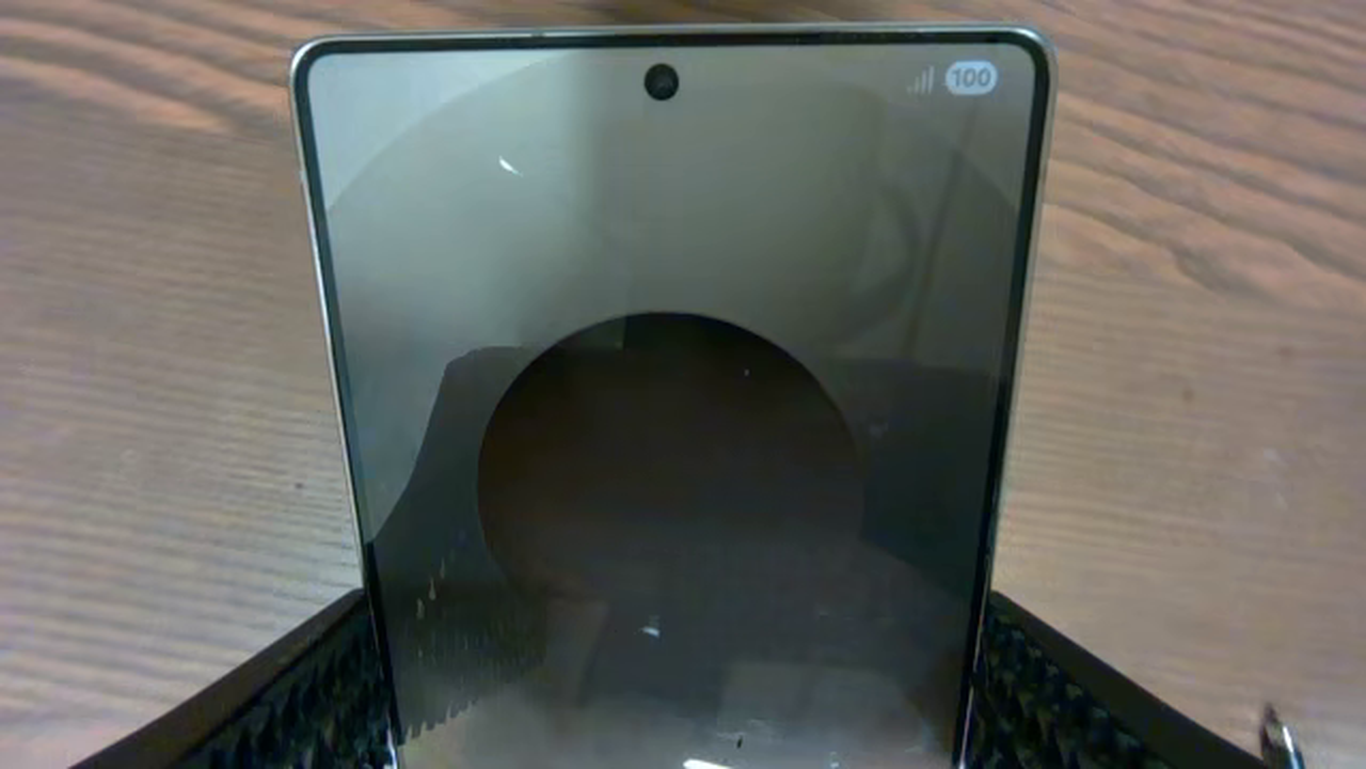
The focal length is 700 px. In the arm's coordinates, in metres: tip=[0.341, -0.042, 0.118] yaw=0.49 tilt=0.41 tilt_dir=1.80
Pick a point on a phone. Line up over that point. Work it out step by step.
Phone: at (675, 231)
Spot straight below the gripper: (681, 631)
Error right in the image ~ -0.003 m
Error up in the image ~ 0.052 m
Image right, in the arm's axes = (cos(yaw), sin(yaw)) = (cos(0.49), sin(0.49)) = (0.882, 0.471)
Image up, in the arm's axes = (-sin(yaw), cos(yaw)) = (-0.471, 0.882)
Move = error right * image right + error up * image up = -0.003 * (0.882, 0.471) + 0.052 * (-0.471, 0.882) = (-0.027, 0.044) m
Goal = tip + move = (0.341, -0.042) + (-0.027, 0.044) = (0.314, 0.002) m
Distance to move = sqrt((-0.027)**2 + 0.044**2) = 0.052 m
Lined up before the move (within 0.02 m)? 0.052 >= 0.02, so no
